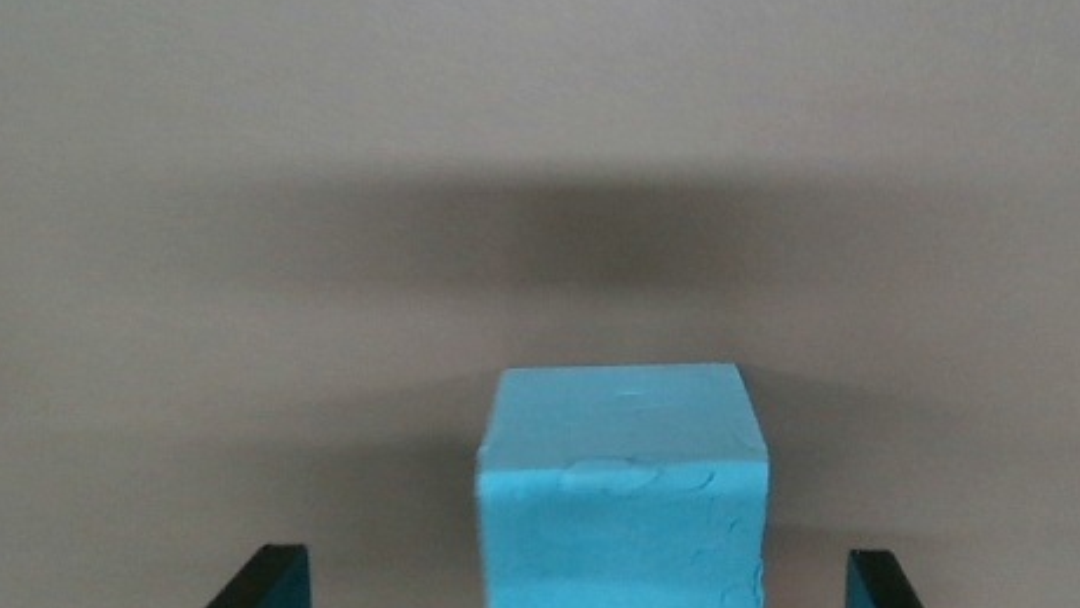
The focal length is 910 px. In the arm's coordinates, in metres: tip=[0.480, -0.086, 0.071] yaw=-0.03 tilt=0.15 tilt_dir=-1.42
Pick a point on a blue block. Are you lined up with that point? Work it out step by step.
Blue block: pixel (618, 475)
Going straight down, the gripper lands at: (584, 515)
Offset right in the picture ≈ 0.008 m
Offset up in the picture ≈ 0.008 m
Picture right, in the arm's axes = (cos(yaw), sin(yaw)) = (cos(-0.03), sin(-0.03)) = (1.000, -0.030)
Picture up, in the arm's axes = (-sin(yaw), cos(yaw)) = (0.030, 1.000)
Move = offset right · picture right + offset up · picture up = 0.008 · (1.000, -0.030) + 0.008 · (0.030, 1.000) = (0.008, 0.008) m
Target = tip + move = (0.480, -0.086) + (0.008, 0.008) = (0.488, -0.078) m
Distance to move = √(0.008² + 0.008²) = 0.011 m
Lined up (within 0.02 m)? 0.011 < 0.02, so yes
